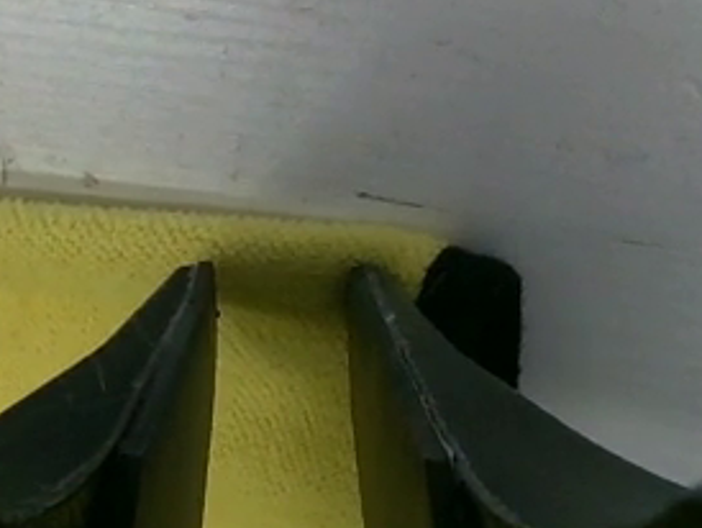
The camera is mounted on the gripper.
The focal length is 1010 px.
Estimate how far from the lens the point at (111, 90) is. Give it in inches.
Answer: 5.8 inches
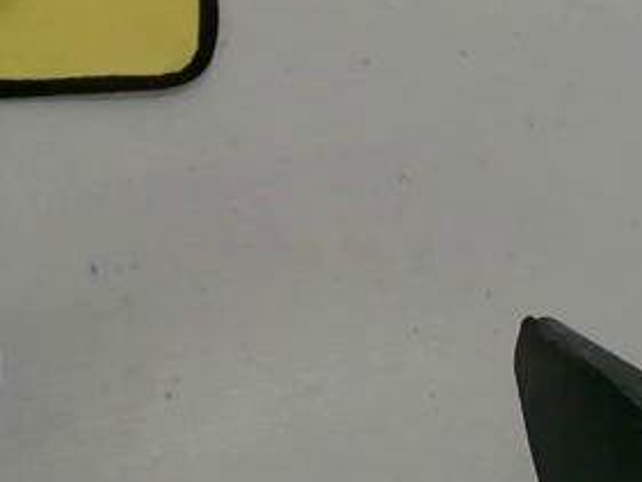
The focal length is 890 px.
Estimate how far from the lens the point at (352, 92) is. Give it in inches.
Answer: 17.8 inches
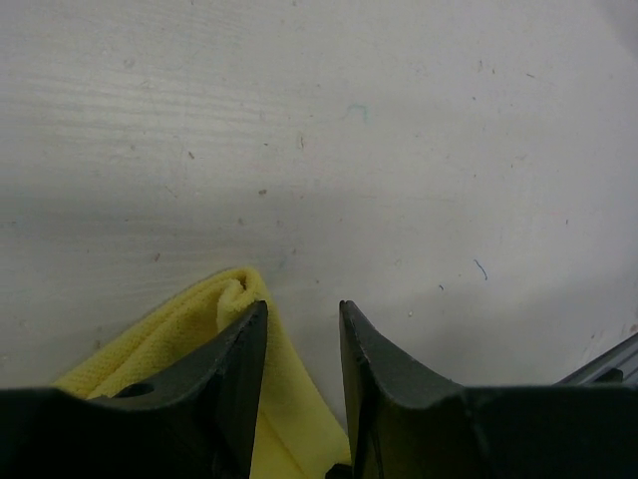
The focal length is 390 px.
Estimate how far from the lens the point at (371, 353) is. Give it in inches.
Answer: 3.6 inches
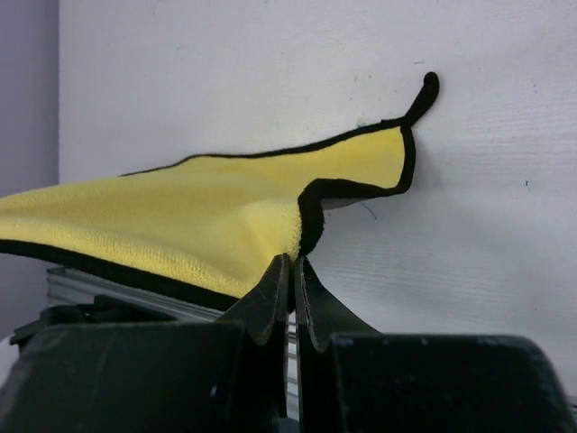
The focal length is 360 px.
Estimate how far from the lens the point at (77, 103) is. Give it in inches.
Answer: 26.0 inches
